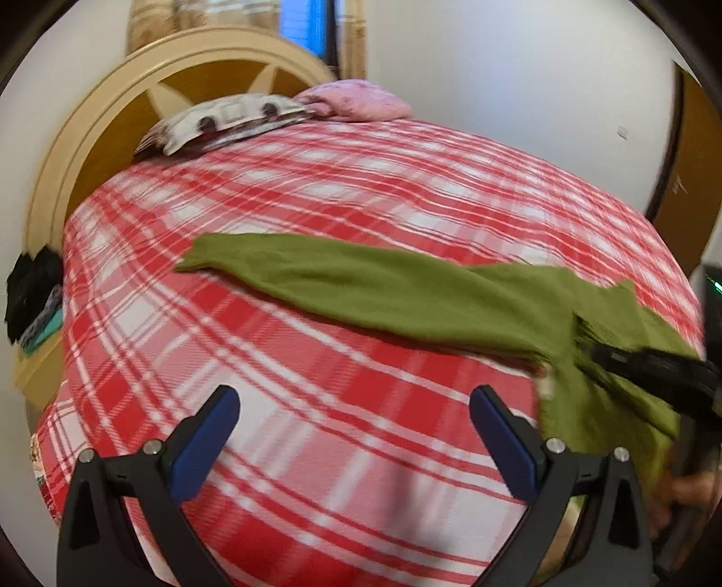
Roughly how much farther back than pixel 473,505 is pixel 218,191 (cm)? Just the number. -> 30.0
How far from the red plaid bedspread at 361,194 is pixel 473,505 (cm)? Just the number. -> 41.7
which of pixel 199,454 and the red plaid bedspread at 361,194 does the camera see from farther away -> red plaid bedspread at 361,194
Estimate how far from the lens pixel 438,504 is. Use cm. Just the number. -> 12.4
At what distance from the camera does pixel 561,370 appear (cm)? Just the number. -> 17.8
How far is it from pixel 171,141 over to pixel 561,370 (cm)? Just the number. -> 93.4
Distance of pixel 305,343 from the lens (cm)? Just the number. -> 20.3
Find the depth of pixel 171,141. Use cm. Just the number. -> 54.4
